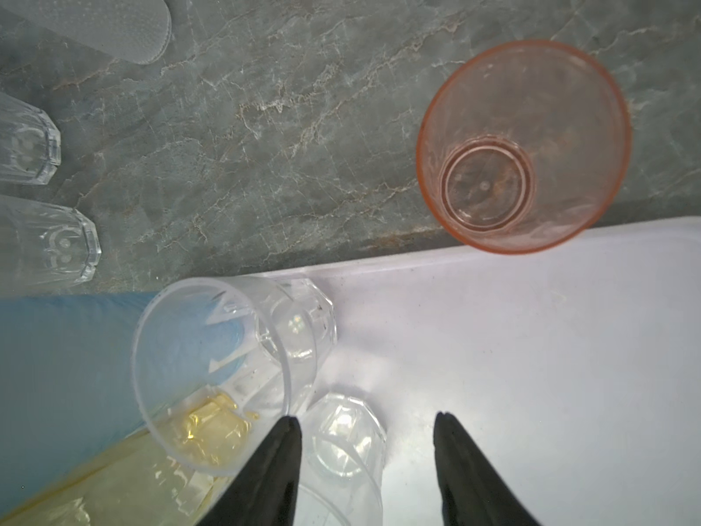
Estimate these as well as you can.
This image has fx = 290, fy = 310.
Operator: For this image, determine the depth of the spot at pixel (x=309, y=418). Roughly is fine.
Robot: ~0.22 m
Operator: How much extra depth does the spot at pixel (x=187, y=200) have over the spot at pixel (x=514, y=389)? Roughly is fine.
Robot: ~0.07 m
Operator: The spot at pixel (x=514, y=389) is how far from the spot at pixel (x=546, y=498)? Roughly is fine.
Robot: ~0.07 m
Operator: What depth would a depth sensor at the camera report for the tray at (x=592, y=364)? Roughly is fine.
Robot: ~0.17 m
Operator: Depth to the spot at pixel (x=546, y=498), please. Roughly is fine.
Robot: ~0.18 m
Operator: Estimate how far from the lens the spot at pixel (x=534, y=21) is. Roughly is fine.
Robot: ~0.17 m
